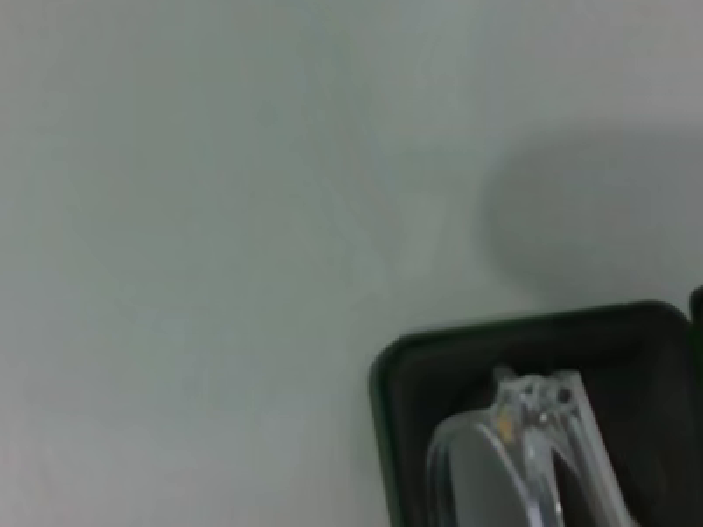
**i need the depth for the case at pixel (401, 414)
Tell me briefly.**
21.2 centimetres, roughly.

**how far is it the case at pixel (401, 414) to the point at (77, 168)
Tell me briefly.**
Straight line: 8.2 centimetres.

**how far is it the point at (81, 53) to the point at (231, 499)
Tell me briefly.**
Roughly 9.7 centimetres in a straight line.

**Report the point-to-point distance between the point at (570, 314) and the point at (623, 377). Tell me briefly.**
Just about 1.6 centimetres.

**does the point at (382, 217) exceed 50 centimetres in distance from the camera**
No

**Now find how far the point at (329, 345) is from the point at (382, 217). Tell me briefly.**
About 2.9 centimetres, straight-line.

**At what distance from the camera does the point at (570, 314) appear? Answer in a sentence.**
That's 22.2 centimetres.

